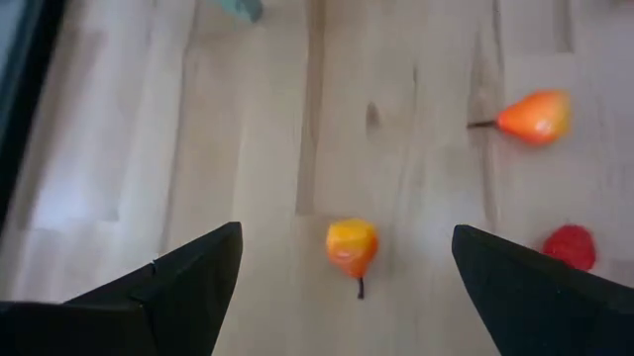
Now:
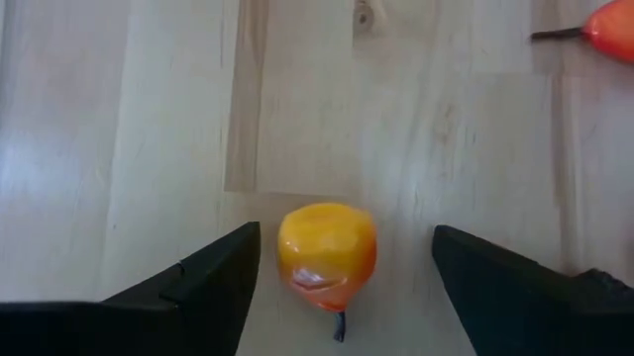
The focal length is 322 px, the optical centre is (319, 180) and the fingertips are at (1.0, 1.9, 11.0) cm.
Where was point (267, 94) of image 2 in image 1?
[319, 160]
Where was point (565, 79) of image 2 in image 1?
[489, 149]
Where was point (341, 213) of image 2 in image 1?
[359, 222]
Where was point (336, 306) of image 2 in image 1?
[357, 272]
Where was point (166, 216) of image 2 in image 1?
[262, 229]
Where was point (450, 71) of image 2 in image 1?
[421, 145]
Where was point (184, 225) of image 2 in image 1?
[272, 234]
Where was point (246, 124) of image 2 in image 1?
[307, 177]
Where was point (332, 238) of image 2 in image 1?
[355, 234]
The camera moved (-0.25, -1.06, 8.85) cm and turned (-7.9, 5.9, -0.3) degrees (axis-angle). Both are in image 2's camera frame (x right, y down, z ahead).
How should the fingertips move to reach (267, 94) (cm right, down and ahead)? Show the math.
In image 1: (319, 160)
Lens distortion: small
With the camera's turn undone = (319, 160) rotated by (7.9, -5.9, 0.3) degrees = (286, 114)
Shift in y = 114 - 94 = 20 px
Pixels from centre = 114 - 180 = -66 px
Depth = (focal length · move down - pixels from centre · move ahead) / shift = (322 · (-1.06) - (-66) · 8.85) / 20 = (-341.32 - (-584.1)) / 20 = 242.78 / 20 = 12.1 cm
Right of the camera = (x - centre x) · depth / focal length = (267 - 319) · 12.1 / 322 = -2.0 cm
Down from the camera = (y - centre y) · depth / focal length = (94 - 180) · 12.1 / 322 = -3.2 cm
From the fingertips = (right, down, depth) - fingertips = (-2.0, -3.2, 12.1) - (1.0, 1.9, 11.0) = (-3.0, -5.1, 1.1) cm
Between the fingers? no
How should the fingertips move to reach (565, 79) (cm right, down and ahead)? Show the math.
In image 1: (489, 149)
Lens distortion: small
With the camera's turn undone = (489, 149) rotated by (7.9, -5.9, 0.3) degrees = (452, 107)
Shift in x = 452 - 565 = -113 px
Pixels from centre = 452 - 319 = 133 px
Depth = (focal length · move right - pixels from centre · move ahead) / shift = (322 · (-0.25) - 133 · 8.85) / (-113) = (-80.5 - 1177.05) / (-113) = -1257.55 / (-113) = 11.1 cm
Right of the camera ≈ 8.6 cm
Down from the camera ≈ -3.6 cm
From the fingertips = (right, down, depth) - fingertips = (8.6, -3.6, 11.1) - (1.0, 1.9, 11.0) = (7.6, -5.5, 0.1) cm
Between the fingers? no
